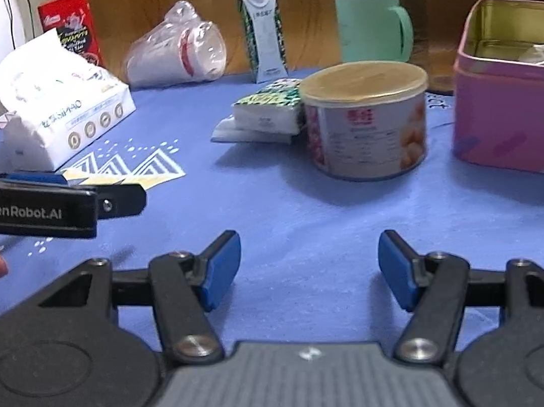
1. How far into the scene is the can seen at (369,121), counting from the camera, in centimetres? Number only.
21.1
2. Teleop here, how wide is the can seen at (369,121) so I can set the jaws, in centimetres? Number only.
7.4
